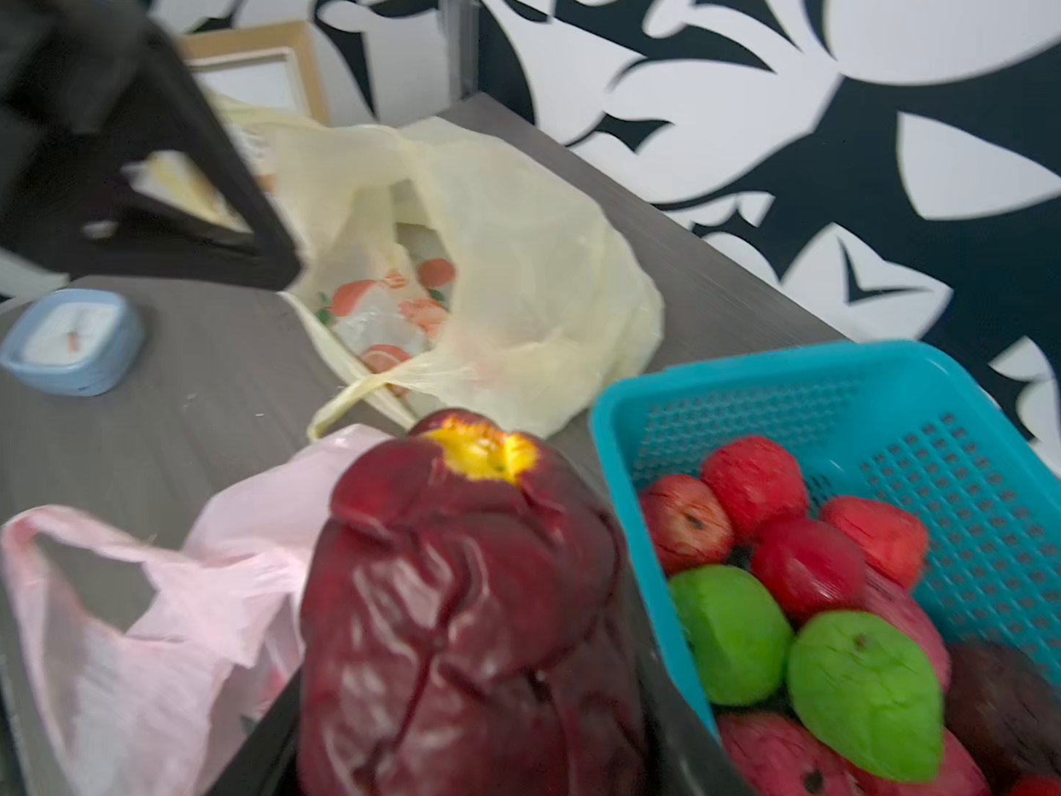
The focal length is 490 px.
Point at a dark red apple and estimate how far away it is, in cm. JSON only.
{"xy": [460, 586], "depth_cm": 6.3}
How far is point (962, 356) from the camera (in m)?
0.446
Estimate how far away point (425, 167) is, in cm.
37.0
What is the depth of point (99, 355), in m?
0.435
